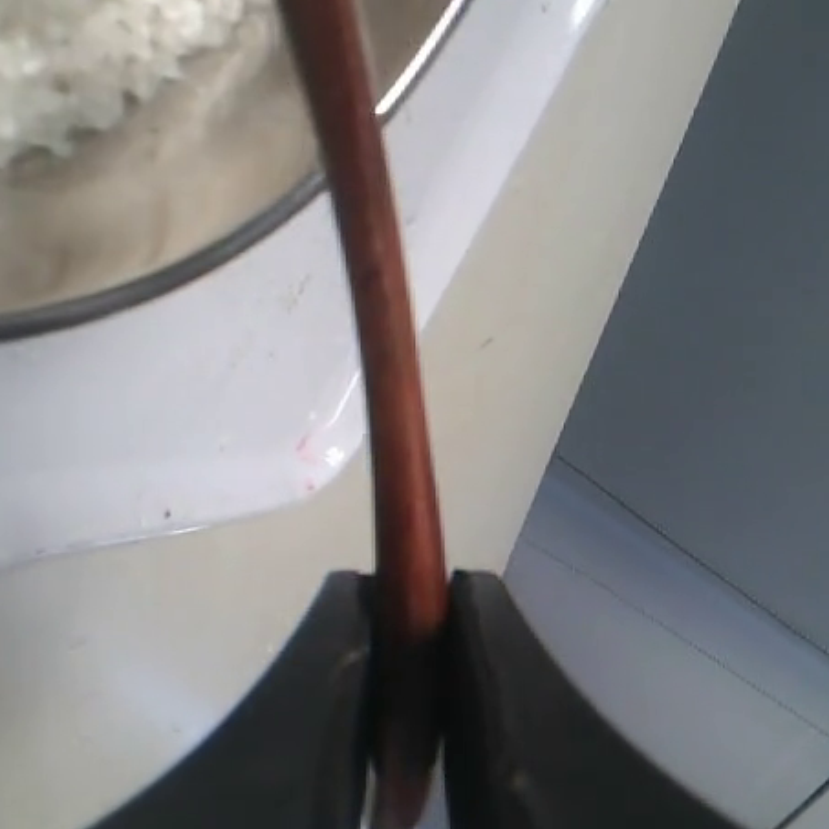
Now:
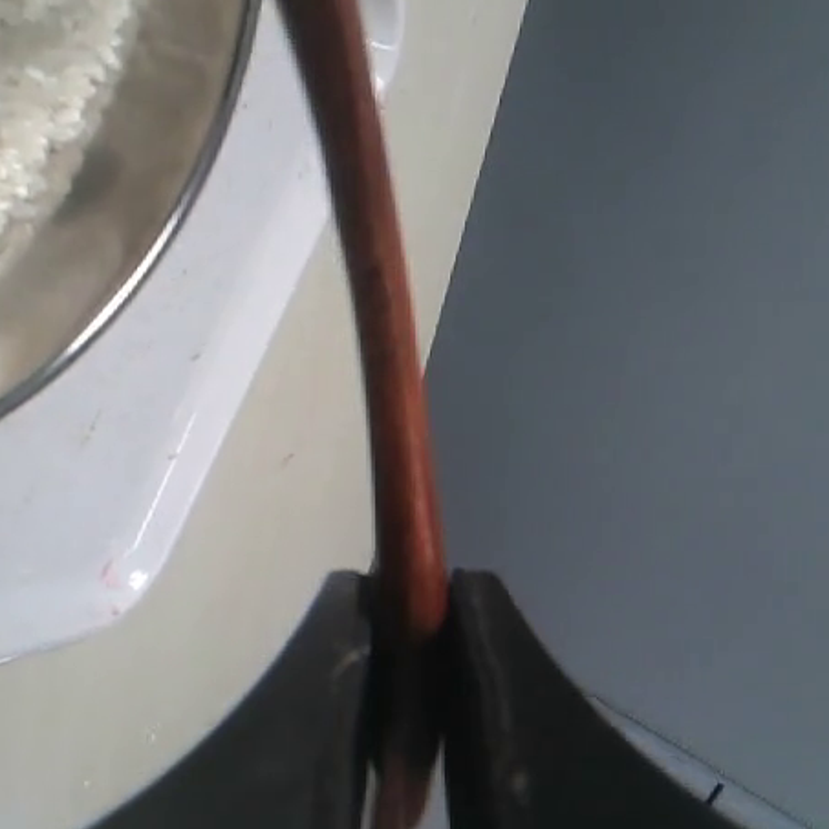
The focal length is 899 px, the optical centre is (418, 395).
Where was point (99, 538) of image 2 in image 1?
[299, 411]
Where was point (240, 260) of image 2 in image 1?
[469, 108]
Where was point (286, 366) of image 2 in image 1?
[499, 240]
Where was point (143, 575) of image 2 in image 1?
[339, 452]
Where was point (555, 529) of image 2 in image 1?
[749, 442]
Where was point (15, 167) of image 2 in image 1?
out of view
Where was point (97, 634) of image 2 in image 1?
[290, 507]
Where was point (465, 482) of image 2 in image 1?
[654, 383]
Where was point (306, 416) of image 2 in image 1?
[512, 297]
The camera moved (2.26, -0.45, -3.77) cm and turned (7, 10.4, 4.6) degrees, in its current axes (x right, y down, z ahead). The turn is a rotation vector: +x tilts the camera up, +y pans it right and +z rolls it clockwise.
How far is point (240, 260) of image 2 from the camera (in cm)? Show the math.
Match in image 1: (469, 108)
Lens distortion: small
Without the rotation = (469, 108) rotated by (-7, -10.4, -4.6) degrees = (288, 227)
Disparity in x = 288 - 240 = 48 px
Pixels from centre = 288 - 418 = -130 px
Depth = (focal length * move right - pixels from centre * move ahead) / disparity = (899 * 2.26 - (-130) * (-3.77)) / 48 = (2031.74 - 490.1) / 48 = 1541.64 / 48 = 32.1 cm
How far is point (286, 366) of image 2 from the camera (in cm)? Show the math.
Match in image 1: (499, 240)
Lens distortion: small
Without the rotation = (499, 240) rotated by (-7, -10.4, -4.6) degrees = (327, 352)
Disparity in x = 327 - 286 = 41 px
Pixels from centre = 327 - 418 = -91 px
Depth = (focal length * move right - pixels from centre * move ahead) / disparity = (899 * 2.26 - (-91) * (-3.77)) / 41 = (2031.74 - 343.07) / 41 = 1688.67 / 41 = 41.2 cm
